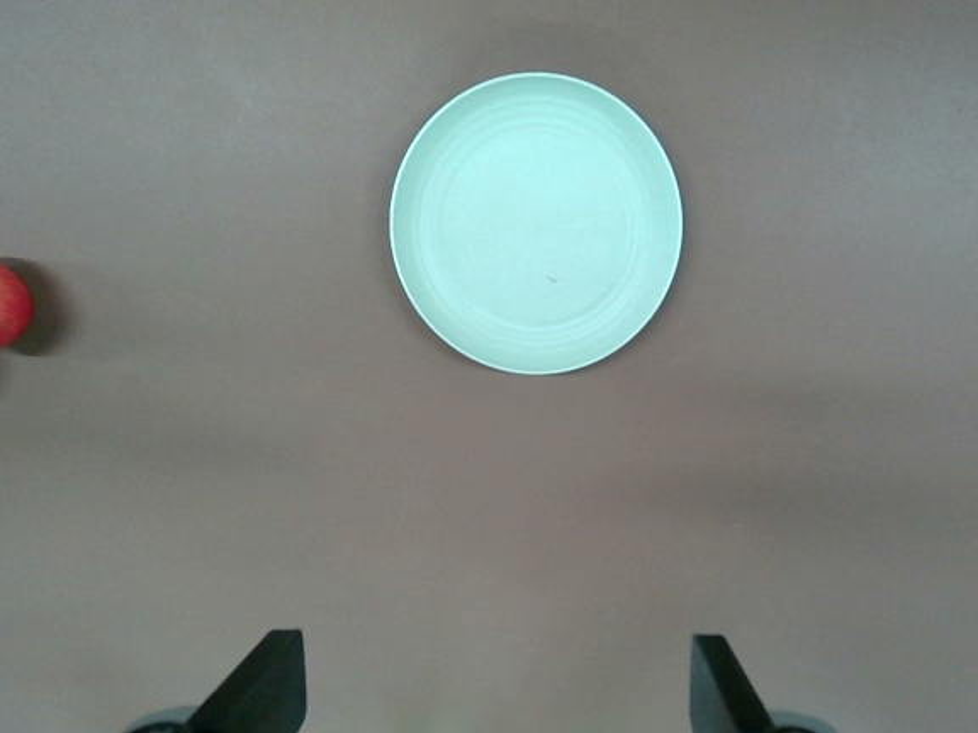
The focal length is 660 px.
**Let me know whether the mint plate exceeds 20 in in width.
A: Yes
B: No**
B

